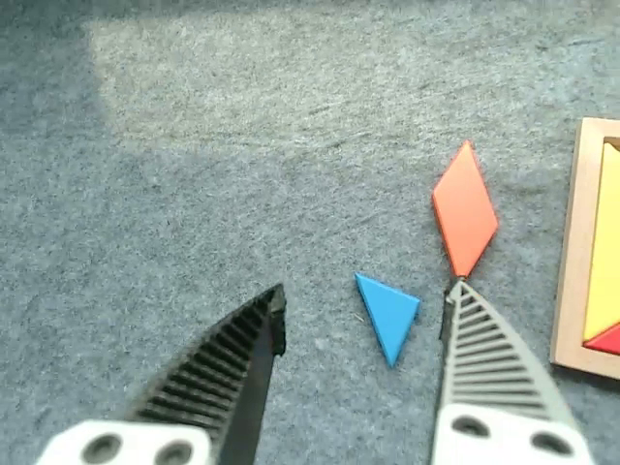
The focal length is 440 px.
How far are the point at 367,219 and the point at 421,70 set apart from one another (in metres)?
0.094

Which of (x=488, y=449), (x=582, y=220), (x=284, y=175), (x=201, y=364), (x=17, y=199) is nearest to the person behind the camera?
(x=488, y=449)

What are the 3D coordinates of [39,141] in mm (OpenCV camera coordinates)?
(-179, -60, 292)

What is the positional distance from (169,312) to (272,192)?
0.086 meters

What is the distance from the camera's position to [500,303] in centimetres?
20.5

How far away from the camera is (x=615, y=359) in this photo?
181mm

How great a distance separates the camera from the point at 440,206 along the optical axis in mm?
213

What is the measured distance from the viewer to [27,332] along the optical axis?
25.0 centimetres

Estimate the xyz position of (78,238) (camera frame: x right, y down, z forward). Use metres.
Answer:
(-0.137, 0.004, 0.262)

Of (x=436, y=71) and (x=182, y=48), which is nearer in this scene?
(x=436, y=71)

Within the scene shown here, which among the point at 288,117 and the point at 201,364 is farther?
the point at 288,117

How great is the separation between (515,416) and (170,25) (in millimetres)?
313

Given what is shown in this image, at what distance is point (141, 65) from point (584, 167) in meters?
0.270

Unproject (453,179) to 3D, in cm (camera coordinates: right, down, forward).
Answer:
(7.1, -2.6, 21.6)

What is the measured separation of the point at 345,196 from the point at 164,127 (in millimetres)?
126

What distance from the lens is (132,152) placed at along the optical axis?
27.4cm

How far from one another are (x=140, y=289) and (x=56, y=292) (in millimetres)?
54

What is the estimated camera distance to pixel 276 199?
0.244 m

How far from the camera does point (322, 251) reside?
22.9 cm

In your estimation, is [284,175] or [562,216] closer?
[562,216]

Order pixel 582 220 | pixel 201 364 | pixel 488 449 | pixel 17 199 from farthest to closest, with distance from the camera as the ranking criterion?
pixel 17 199 → pixel 582 220 → pixel 201 364 → pixel 488 449

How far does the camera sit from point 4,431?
23.5 centimetres

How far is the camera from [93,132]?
0.285m
